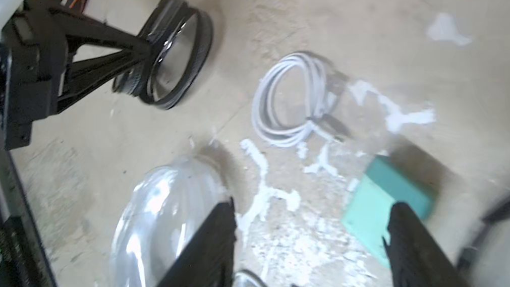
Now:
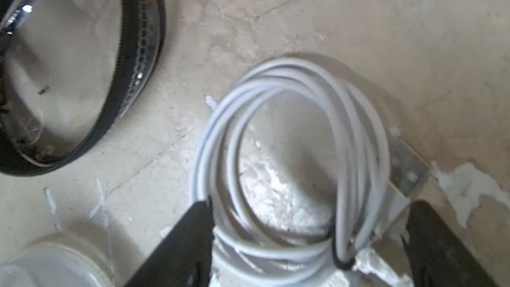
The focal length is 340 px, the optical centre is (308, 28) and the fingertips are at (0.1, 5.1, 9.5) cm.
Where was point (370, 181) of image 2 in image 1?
[318, 86]
